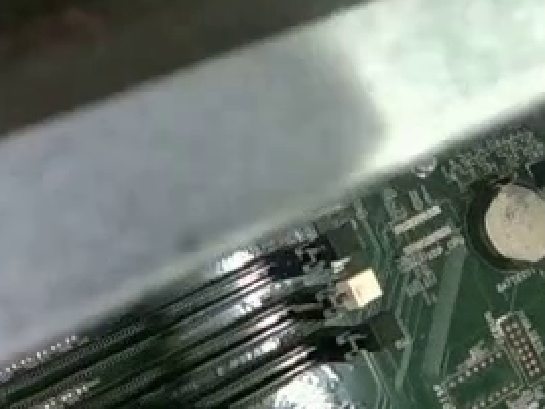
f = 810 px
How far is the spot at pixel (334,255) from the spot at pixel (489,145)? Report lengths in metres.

0.065 m

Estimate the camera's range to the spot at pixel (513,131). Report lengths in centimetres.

22.6 cm

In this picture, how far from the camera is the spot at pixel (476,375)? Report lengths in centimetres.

20.9 cm

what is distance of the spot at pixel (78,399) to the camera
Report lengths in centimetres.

16.9 cm

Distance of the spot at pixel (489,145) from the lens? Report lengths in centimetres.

22.2 cm

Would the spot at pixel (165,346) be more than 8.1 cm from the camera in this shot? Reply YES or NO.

YES

